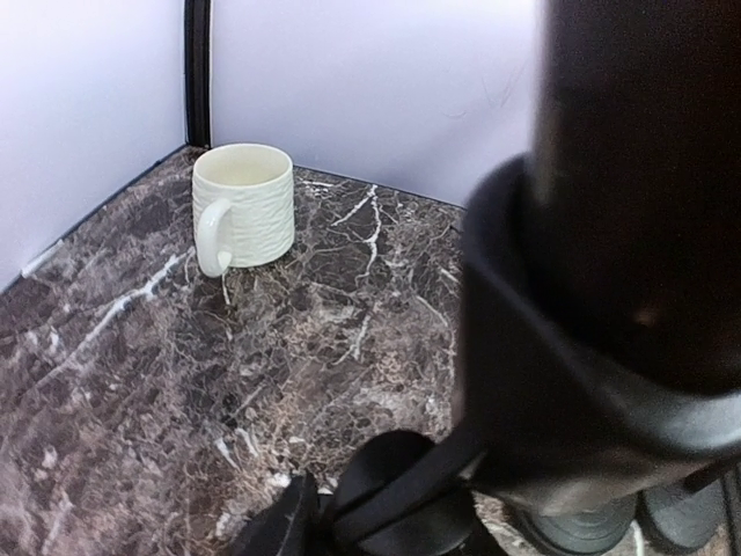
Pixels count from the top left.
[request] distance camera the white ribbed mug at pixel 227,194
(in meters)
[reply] 0.307 meters
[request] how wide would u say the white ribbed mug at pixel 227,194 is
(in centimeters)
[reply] 9.1 centimeters
